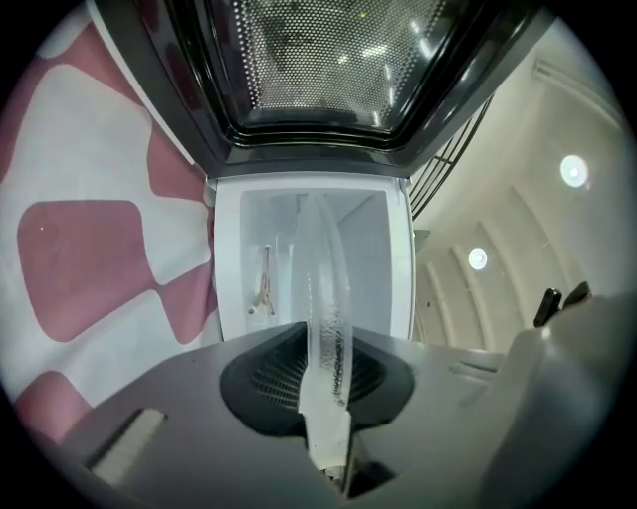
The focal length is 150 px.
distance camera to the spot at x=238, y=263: 6.1 inches.
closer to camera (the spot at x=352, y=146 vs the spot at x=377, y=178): The spot at x=352, y=146.
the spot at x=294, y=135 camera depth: 4.3 inches.
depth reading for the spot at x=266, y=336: 3.3 inches.
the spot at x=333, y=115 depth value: 4.0 inches.
